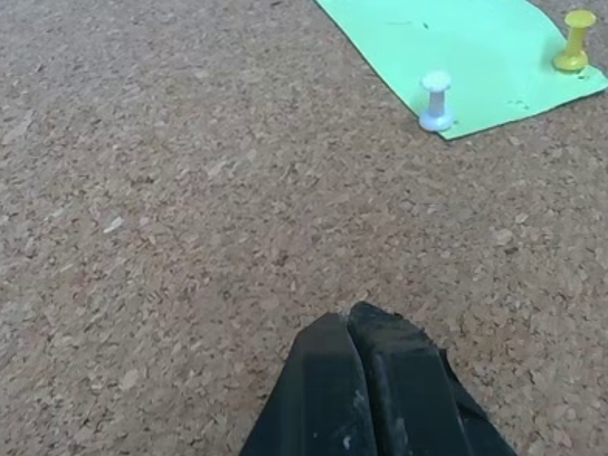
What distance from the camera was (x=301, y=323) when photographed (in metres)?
0.108

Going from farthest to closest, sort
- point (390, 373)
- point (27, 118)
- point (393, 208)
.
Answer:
point (27, 118) > point (393, 208) > point (390, 373)

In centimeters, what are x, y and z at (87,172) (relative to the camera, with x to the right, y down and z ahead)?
(-4.8, -1.2, 13.5)

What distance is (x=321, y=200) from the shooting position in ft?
0.423

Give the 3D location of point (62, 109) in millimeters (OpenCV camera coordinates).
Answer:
(-59, -29, 151)

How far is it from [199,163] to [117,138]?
0.86 inches

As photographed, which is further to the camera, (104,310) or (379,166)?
(379,166)

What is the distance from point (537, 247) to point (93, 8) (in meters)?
0.142

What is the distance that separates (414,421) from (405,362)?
0.013 metres

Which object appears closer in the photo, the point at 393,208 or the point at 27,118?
the point at 393,208

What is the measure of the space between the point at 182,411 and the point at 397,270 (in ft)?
0.156

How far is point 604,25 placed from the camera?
17.6cm

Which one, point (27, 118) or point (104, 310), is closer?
point (104, 310)

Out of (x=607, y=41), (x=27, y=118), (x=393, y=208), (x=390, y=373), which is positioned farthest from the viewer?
(x=607, y=41)

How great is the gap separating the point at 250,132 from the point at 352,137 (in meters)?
0.024

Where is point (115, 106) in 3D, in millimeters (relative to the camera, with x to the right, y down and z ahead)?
(-46, -30, 151)

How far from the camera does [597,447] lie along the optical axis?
9.2 cm

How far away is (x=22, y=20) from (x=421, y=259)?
5.41 inches

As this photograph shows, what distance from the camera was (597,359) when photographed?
10.3 cm

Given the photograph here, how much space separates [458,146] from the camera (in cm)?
14.1

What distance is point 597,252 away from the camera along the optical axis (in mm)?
119

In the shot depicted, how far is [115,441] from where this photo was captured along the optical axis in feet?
0.306

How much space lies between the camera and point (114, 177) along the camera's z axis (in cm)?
13.4
